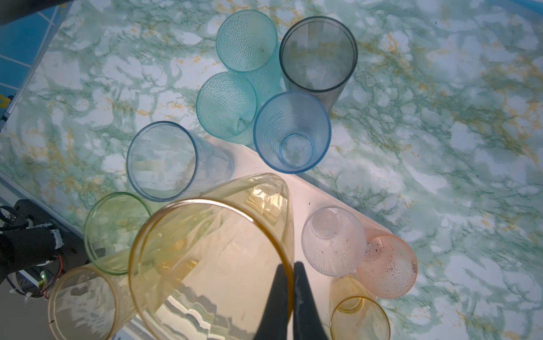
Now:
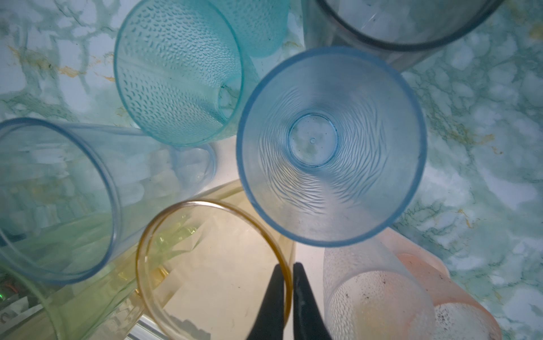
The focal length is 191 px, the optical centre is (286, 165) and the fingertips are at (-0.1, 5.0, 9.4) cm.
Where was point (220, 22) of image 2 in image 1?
[246, 83]
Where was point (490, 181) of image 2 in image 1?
[415, 174]
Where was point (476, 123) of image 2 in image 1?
[399, 137]
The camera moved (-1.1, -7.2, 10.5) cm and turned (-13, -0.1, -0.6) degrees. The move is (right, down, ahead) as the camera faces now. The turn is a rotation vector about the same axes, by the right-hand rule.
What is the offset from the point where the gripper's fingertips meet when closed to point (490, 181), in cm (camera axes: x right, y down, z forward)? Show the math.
Same point in image 1: (415, 174)
Lens distortion: small
Corrected for the turn = (415, 174) rotated by (13, 0.1, 0.6) degrees = (417, 132)
Parallax in x = 417 - 490 = -73 px
Pixels from centre = 417 - 286 = 131 px
Depth = (focal length * move right - pixels from centre * move ahead) / parallax = (191 * (-1.1) - 131 * 10.5) / (-73) = (-210.1 - 1375.5) / (-73) = -1585.6 / (-73) = 21.7 cm
Right of the camera = (x - centre x) * depth / focal length = (490 - 286) * 21.7 / 191 = 23.2 cm
Down from the camera = (y - centre y) * depth / focal length = (181 - 165) * 21.7 / 191 = 1.8 cm
From the fingertips = (right, down, depth) - fingertips = (23.2, 1.8, 21.7) - (-0.1, 5.0, 9.4) = (23.3, -3.2, 12.3) cm
If I closed now, would that point be between the fingertips? no
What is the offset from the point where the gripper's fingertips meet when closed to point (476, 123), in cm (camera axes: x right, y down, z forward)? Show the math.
Same point in image 1: (399, 137)
Lens distortion: small
Corrected for the turn = (399, 137) rotated by (13, 0.1, 0.6) degrees = (407, 92)
Parallax in x = 407 - 476 = -69 px
Pixels from centre = 407 - 286 = 121 px
Depth = (focal length * move right - pixels from centre * move ahead) / parallax = (191 * (-1.1) - 121 * 10.5) / (-69) = (-210.1 - 1270.5) / (-69) = -1480.6 / (-69) = 21.5 cm
Right of the camera: about 21.4 cm
Down from the camera: about -4.4 cm
From the fingertips = (right, down, depth) - fingertips = (21.4, -4.4, 21.5) - (-0.1, 5.0, 9.4) = (21.5, -9.4, 12.1) cm
If I closed now, would that point be between the fingertips? no
